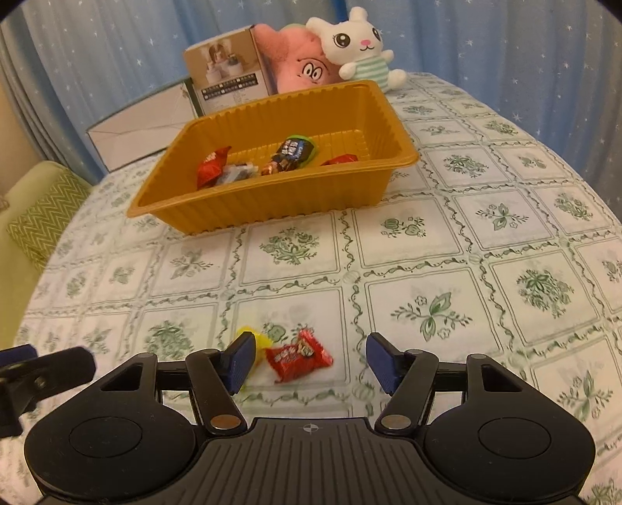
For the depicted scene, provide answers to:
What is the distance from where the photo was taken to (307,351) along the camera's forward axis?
0.169 metres

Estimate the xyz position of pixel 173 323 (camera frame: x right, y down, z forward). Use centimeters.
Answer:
(-11.4, 4.5, 22.0)

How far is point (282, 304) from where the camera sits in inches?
8.30

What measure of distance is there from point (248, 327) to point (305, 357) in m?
0.056

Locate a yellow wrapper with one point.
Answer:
(259, 339)

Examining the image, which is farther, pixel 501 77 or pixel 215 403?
pixel 501 77

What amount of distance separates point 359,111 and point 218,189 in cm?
22.6

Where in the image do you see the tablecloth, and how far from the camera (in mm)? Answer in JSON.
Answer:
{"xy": [505, 217], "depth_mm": 217}

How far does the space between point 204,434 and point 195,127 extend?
40.4 centimetres

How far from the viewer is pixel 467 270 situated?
19.4 centimetres

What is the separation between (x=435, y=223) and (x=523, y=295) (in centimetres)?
9.6

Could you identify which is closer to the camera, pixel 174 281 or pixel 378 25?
pixel 174 281

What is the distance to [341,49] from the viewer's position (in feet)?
1.240

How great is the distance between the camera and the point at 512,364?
14.1 centimetres

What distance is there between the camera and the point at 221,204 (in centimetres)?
24.2

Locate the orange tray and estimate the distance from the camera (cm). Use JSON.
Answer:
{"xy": [248, 205], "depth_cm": 25.0}

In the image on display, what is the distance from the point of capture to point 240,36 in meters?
0.369

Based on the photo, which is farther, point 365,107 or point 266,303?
point 365,107

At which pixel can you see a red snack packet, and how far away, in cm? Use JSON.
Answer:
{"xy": [298, 356], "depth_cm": 16.4}

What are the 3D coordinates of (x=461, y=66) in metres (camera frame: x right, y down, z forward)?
(0.392, -0.527, 0.541)

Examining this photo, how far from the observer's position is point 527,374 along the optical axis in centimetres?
13.4
